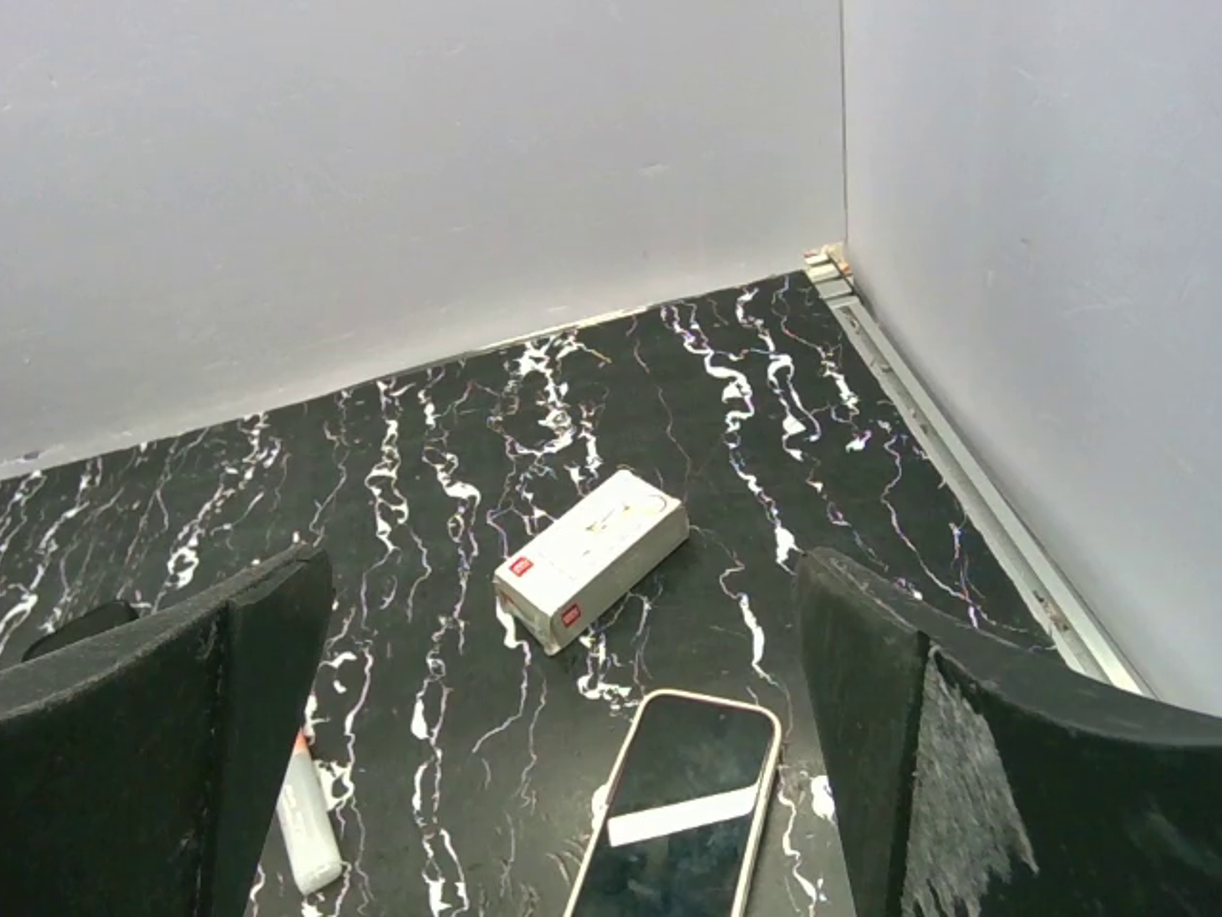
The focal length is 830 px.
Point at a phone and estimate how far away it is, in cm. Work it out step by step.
Location: (669, 858)
Opposite edges: (607, 798), (759, 833)
Size in the image = sqrt((759 - 607)**2 + (833 - 798)**2) = 156 px
Physical size ~ 7.5 cm
Distance from the camera = focal length * physical size / size in the image = 830 * 7.5 / 156 = 39.9 cm
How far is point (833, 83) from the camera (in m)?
0.659
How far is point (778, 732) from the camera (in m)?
0.411
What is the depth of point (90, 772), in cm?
7.9
